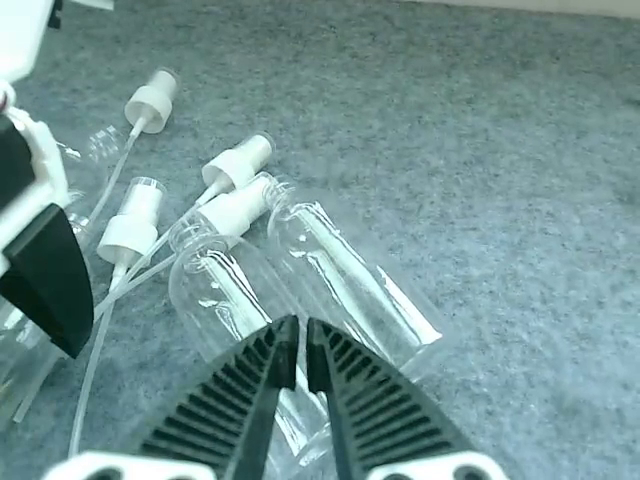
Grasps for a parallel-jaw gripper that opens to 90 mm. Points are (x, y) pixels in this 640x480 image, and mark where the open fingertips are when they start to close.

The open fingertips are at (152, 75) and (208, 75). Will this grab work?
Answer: No

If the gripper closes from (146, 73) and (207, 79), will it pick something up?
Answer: No

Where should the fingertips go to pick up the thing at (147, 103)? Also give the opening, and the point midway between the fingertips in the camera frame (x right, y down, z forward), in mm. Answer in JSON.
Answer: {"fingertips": [[120, 106], [199, 110]], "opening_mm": 47, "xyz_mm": [-105, -81, 277]}

